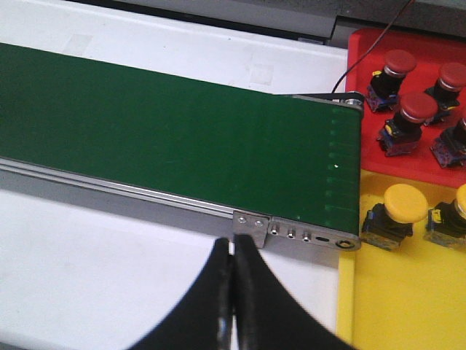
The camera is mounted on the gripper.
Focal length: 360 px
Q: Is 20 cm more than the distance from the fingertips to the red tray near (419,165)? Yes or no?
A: No
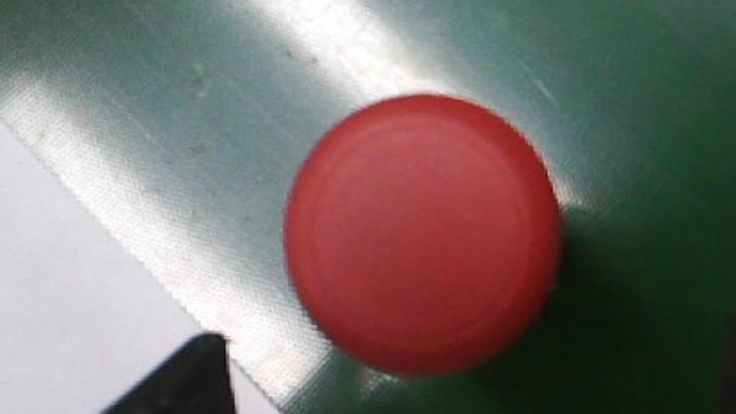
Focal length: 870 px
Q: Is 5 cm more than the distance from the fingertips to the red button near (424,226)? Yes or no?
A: Yes
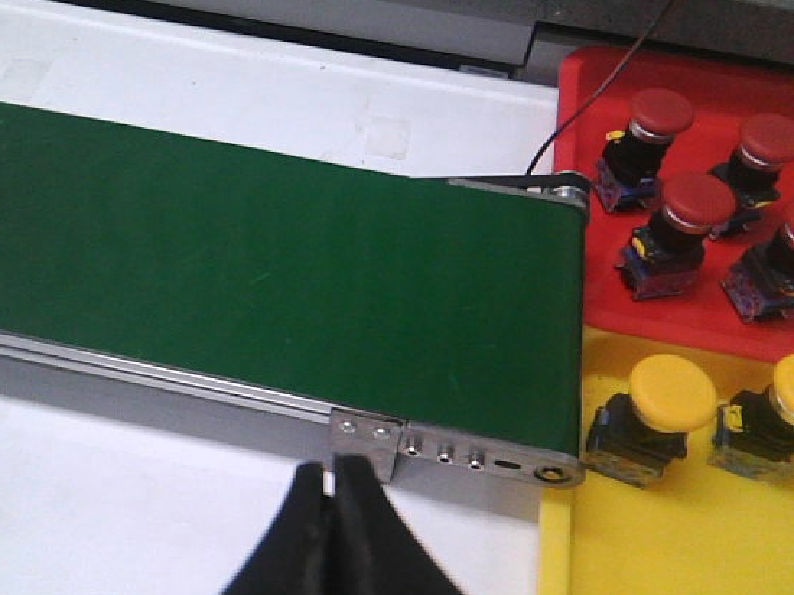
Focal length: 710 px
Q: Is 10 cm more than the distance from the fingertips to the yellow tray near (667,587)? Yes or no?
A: No
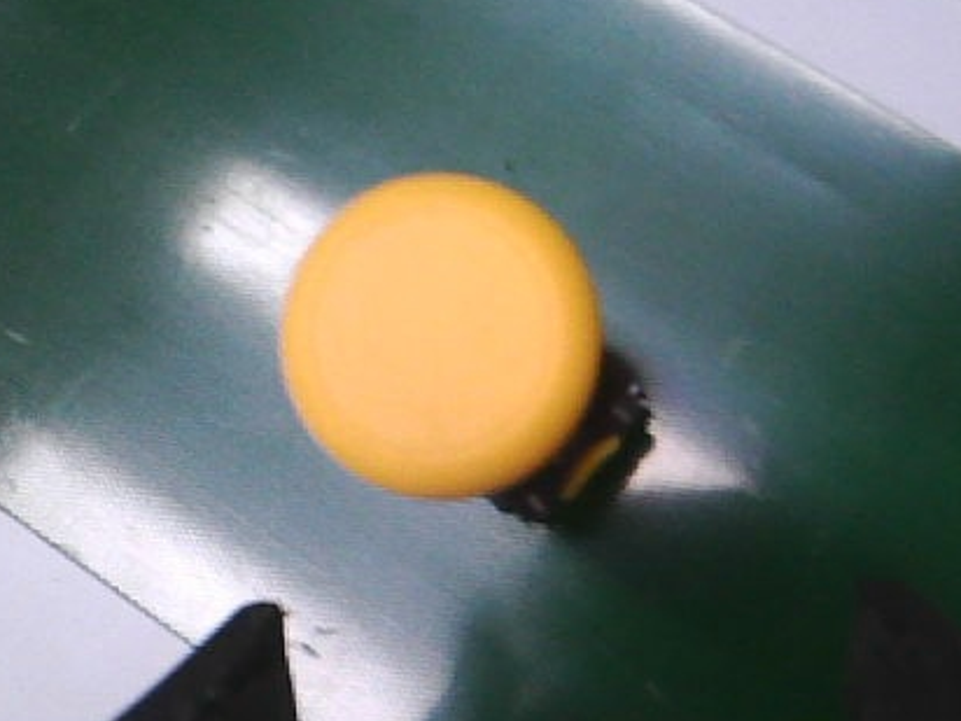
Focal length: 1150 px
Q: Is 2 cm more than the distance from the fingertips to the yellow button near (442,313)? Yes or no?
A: No
